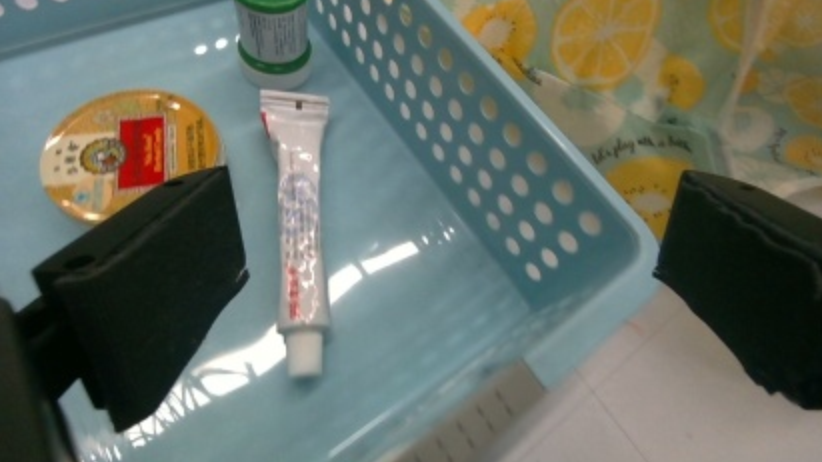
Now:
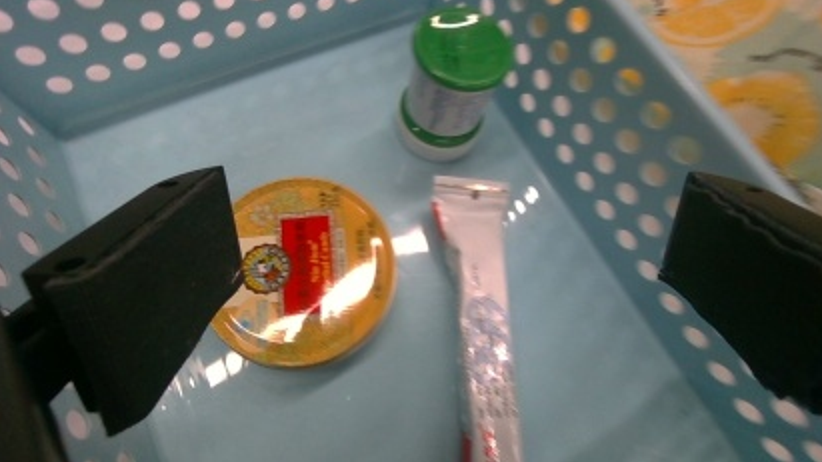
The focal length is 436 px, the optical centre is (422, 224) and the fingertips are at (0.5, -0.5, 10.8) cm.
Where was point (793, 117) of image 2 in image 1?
[520, 22]
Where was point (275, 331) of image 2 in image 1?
[109, 201]
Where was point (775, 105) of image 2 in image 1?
[510, 15]
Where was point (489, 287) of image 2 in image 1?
[303, 168]
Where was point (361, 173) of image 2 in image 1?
[208, 98]
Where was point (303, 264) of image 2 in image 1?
[138, 152]
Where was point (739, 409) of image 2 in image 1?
[509, 248]
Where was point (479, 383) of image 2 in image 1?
[287, 234]
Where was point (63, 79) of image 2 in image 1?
out of view
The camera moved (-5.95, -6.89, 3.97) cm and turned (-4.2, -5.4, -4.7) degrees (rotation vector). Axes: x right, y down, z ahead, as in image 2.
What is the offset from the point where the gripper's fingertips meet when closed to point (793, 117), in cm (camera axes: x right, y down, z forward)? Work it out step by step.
Match in image 1: (520, 22)
Lens distortion: small
Corrected for the turn = (520, 22) rotated by (4.2, 5.4, 4.7) degrees = (588, -14)
Shift in x = 588 − 793 = -205 px
Pixels from centre = 588 − 422 = 166 px
Depth = (focal length × move right − pixels from centre × move ahead) ÷ shift = (436 × (-5.95) − 166 × 3.97) ÷ (-205) = (-2594.2 − 659.02) ÷ (-205) = -3253.22 ÷ (-205) = 15.9 cm
Right of the camera ≈ 13.7 cm
Down from the camera ≈ -4.0 cm
Offset = (right, down, depth) − fingertips = (13.7, -4.0, 15.9) − (0.5, -0.5, 10.8) = (13.2, -3.5, 5.1) cm
Is that point where the fingertips would close? no
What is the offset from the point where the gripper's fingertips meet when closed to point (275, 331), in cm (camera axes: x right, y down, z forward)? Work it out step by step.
Match in image 1: (109, 201)
Lens distortion: small
Corrected for the turn = (109, 201) rotated by (4.2, 5.4, 4.7) degrees = (169, 148)
Shift in y = 148 − 331 = -183 px
Pixels from centre = 148 − 224 = -76 px
Depth = (focal length × move down − pixels from centre × move ahead) ÷ shift = (436 × (-6.89) − (-76) × 3.97) ÷ (-183) = (-3004.04 − (-301.72)) ÷ (-183) = -2702.32 ÷ (-183) = 14.8 cm
Right of the camera = (x − centre x) × depth ÷ focal length = (275 − 422) × 14.8 ÷ 436 = -5.0 cm
Down from the camera = (y − centre y) × depth ÷ focal length = (331 − 224) × 14.8 ÷ 436 = 3.6 cm
Offset = (right, down, depth) − fingertips = (-5.0, 3.6, 14.8) − (0.5, -0.5, 10.8) = (-5.5, 4.1, 4.0) cm
Is that point where the fingertips would close? no
